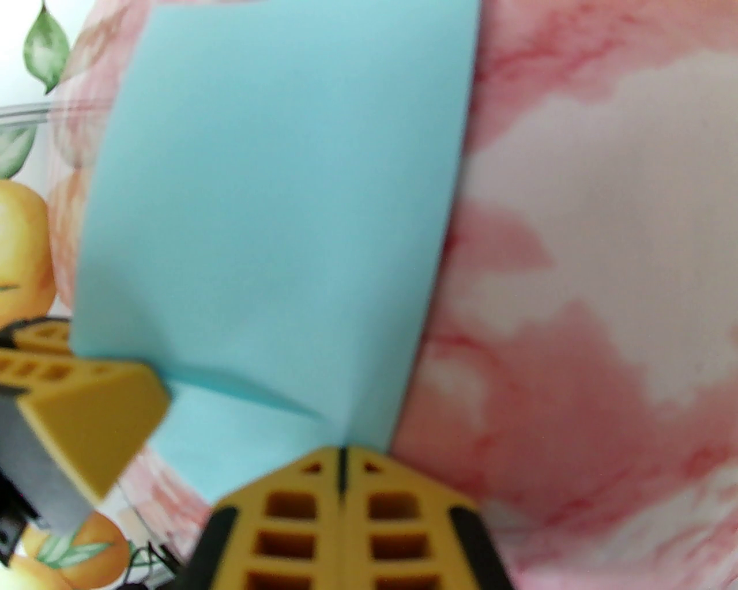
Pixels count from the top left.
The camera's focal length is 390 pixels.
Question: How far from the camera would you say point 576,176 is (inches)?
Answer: Estimated at 2.0 in.

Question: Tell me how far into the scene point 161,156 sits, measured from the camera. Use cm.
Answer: Point 161,156 sits about 8.3 cm away.

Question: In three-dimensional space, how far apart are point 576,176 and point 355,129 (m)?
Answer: They're about 0.040 m apart.

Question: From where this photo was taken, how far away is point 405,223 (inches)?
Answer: Depth: 2.7 in.

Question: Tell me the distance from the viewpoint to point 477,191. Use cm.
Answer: 6.1 cm or so.

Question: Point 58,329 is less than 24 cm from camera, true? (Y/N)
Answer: Y

